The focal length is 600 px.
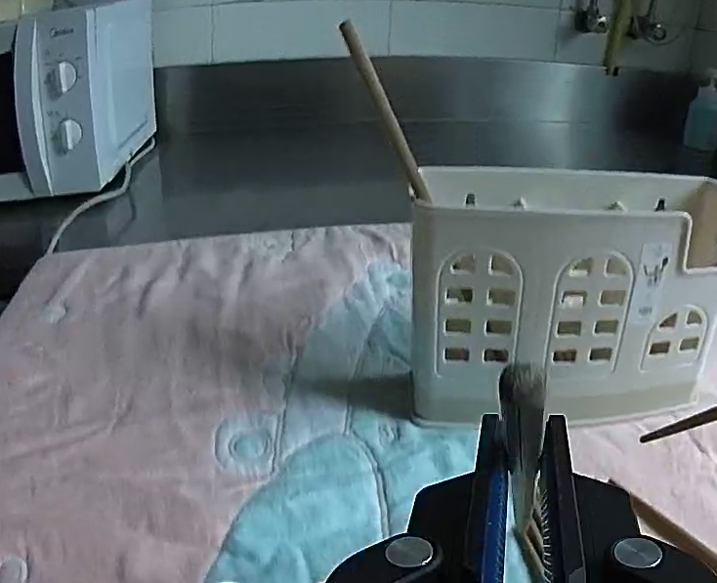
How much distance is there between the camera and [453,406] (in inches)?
13.87

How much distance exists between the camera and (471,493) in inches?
3.65

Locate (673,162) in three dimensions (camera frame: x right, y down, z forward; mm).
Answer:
(525, -223, 904)

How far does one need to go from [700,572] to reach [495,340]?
26.4 cm

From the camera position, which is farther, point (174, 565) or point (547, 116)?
point (547, 116)

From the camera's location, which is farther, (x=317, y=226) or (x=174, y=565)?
(x=317, y=226)

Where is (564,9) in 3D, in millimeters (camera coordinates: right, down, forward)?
(373, -555, 1033)

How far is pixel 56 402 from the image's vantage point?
38.5cm

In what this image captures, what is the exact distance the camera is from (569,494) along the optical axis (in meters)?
0.09

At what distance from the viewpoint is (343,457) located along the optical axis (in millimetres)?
341

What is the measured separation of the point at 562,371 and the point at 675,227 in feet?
0.35

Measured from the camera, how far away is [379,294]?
1.651ft

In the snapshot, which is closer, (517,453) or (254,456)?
(517,453)

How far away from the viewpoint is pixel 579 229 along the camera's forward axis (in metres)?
0.29

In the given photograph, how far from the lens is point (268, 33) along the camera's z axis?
40.23 inches

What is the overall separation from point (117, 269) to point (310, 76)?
0.63 metres

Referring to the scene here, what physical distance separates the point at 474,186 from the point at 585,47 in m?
0.92
